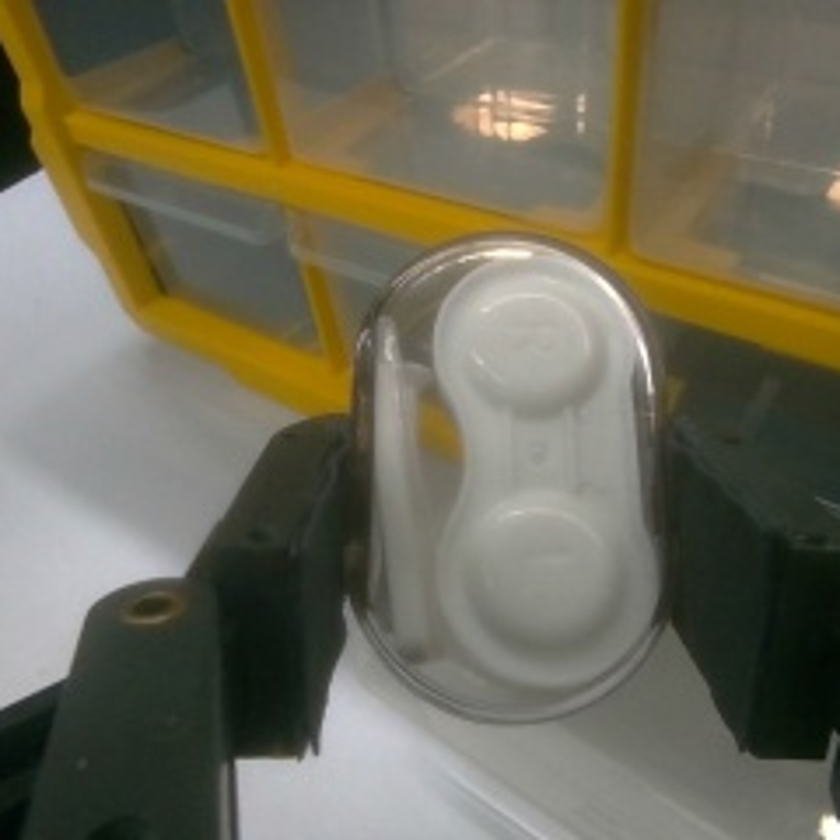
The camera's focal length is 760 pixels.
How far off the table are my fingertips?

0.154 metres

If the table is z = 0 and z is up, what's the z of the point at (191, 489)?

0.000 metres

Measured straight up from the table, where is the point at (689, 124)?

0.157 metres

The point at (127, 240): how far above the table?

0.056 metres

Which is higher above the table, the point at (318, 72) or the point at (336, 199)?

the point at (318, 72)

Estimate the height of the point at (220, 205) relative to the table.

0.099 metres

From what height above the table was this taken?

0.241 metres

